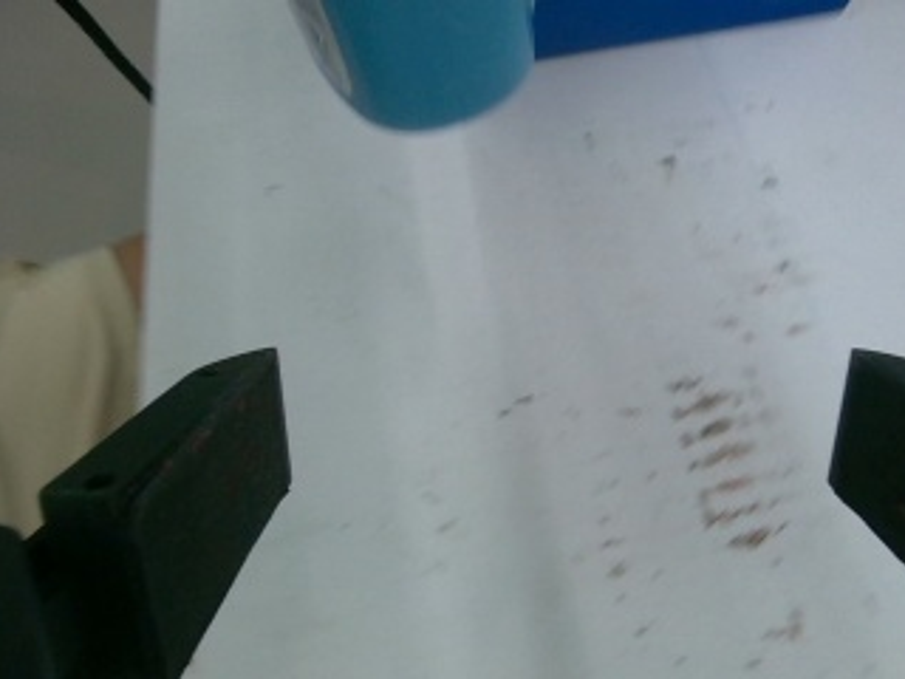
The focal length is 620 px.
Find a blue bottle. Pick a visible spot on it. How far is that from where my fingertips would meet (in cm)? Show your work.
Where the fingertips would meet: at (548, 374), depth ≈ 11.2 cm
Blue bottle: at (422, 60), depth ≈ 11.8 cm
Forward = object depth - fingertip depth = 11.8 - 11.2 = 0.6 cm
Right of the fingertips ≈ -2.4 cm
Down from the fingertips ≈ -6.0 cm
Distance = √(forward² + right² + down²) = √(0.6² + (-2.4)² + (-6.0)²) = 6.5 cm
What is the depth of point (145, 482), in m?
0.06
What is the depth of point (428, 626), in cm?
23.2
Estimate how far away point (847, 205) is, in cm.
30.3
